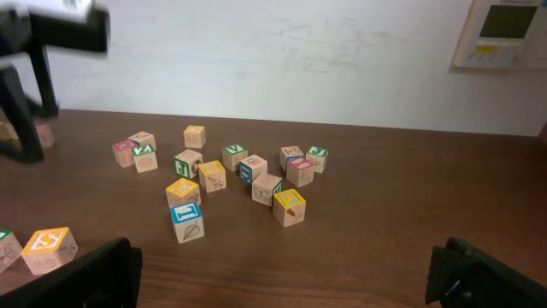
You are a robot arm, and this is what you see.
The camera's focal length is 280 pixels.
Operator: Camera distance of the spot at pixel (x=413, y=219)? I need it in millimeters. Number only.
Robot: 359
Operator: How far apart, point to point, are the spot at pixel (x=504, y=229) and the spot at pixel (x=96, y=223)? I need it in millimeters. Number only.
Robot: 510
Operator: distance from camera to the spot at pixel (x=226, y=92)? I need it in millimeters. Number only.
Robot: 601
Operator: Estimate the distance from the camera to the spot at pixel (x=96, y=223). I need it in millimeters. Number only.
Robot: 333
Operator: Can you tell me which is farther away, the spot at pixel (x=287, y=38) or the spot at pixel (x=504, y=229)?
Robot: spot at pixel (x=287, y=38)
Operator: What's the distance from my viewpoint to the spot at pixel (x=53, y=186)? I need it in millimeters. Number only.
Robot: 390
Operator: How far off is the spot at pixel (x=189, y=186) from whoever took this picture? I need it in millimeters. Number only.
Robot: 350
